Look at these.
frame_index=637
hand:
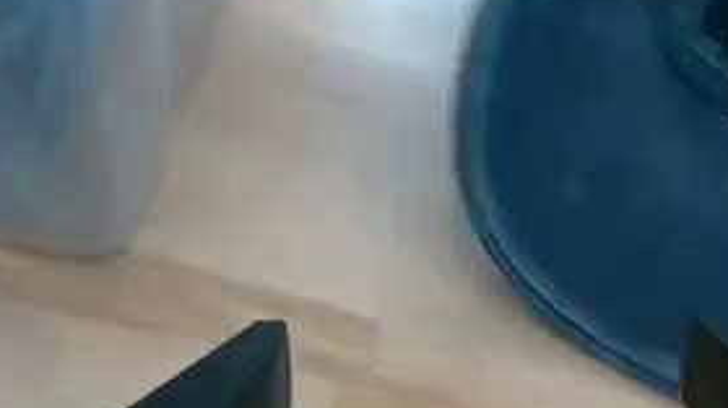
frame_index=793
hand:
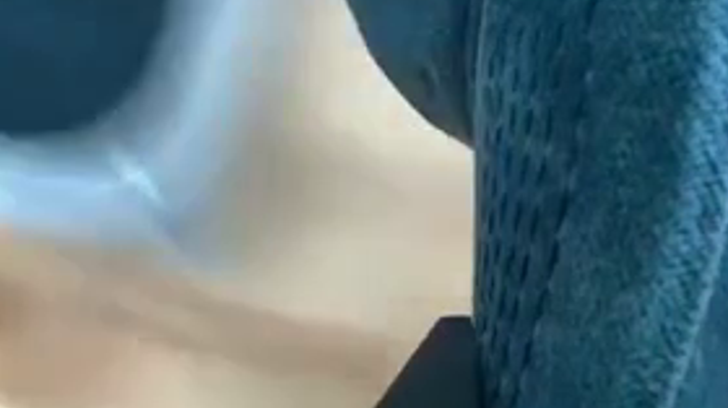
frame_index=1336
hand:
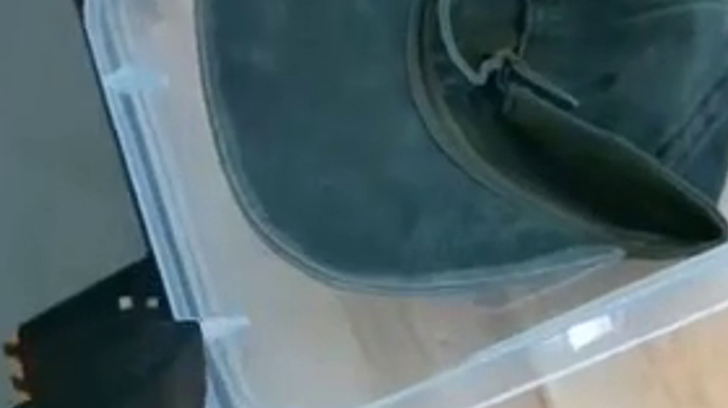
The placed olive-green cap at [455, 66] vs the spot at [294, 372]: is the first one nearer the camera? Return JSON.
{"result": true}
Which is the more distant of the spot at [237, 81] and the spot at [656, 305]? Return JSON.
{"result": "spot at [656, 305]"}
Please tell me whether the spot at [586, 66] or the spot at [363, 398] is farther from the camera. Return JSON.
{"result": "spot at [363, 398]"}
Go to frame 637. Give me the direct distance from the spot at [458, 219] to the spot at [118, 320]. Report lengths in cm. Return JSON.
{"result_cm": 8.6}
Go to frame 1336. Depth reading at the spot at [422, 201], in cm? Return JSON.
{"result_cm": 27.4}
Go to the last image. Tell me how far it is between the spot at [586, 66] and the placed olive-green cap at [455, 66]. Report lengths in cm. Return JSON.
{"result_cm": 5.1}
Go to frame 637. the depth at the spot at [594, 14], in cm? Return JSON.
{"result_cm": 19.9}
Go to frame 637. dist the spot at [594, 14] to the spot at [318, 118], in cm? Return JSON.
{"result_cm": 7.6}
